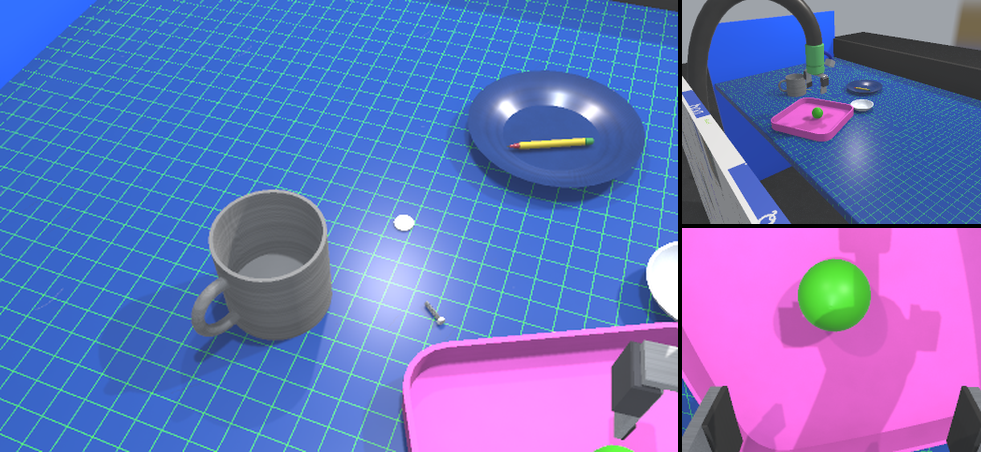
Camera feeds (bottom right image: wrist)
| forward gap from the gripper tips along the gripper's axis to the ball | 7.8 centimeters. |
